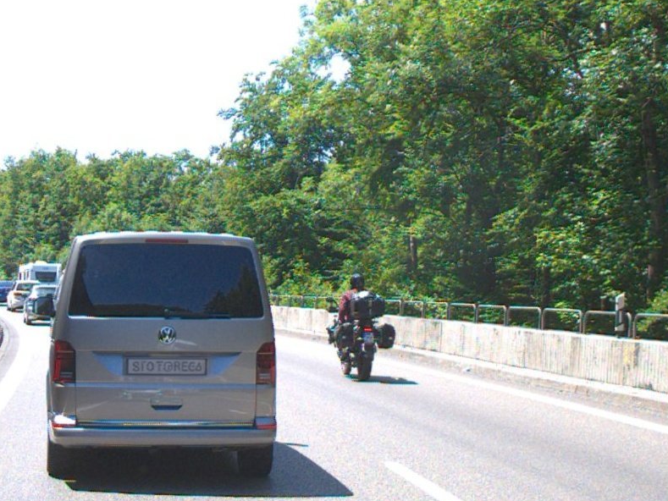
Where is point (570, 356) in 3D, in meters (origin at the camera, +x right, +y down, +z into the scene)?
(4.11, 1.79, 24.62)

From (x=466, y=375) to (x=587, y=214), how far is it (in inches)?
390

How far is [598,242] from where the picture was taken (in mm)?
33672

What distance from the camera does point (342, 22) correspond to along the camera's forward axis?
53.5 m

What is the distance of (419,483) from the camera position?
450 inches

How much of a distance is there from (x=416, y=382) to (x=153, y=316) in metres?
13.8

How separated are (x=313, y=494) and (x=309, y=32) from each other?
1814 inches

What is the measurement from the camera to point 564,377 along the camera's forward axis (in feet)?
77.4

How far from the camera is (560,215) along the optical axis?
120ft

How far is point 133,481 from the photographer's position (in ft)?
35.6

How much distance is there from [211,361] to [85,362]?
0.95 metres

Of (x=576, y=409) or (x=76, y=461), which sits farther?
(x=576, y=409)

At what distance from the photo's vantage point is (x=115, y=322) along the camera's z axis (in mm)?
10153

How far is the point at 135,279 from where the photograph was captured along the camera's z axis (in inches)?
402

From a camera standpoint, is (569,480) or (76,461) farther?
(569,480)

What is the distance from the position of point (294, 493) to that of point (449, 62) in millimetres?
33143

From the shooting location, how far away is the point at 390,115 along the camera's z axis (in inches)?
1948

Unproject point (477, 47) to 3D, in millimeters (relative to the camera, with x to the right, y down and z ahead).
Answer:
(4268, -5792, 42031)

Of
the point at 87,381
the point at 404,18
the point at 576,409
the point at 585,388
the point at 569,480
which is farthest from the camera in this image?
the point at 404,18

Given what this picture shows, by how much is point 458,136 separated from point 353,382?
26.8m

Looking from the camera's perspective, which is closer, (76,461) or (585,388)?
(76,461)

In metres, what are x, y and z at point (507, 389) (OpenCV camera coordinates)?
(2.76, 2.13, 22.38)

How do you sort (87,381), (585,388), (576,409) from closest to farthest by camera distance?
(87,381)
(576,409)
(585,388)
